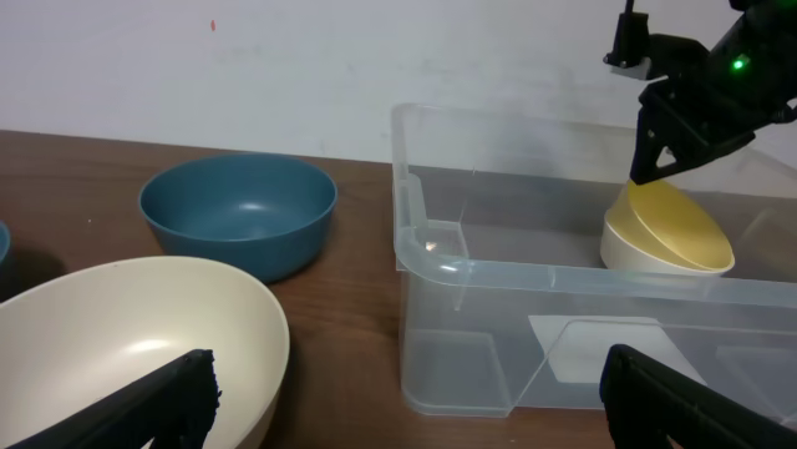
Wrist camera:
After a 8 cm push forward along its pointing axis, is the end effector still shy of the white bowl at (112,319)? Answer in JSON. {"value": true}
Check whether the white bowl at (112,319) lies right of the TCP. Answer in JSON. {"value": false}
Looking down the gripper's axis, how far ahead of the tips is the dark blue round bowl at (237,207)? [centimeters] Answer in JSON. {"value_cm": 32.5}
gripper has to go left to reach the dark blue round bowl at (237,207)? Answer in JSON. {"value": true}
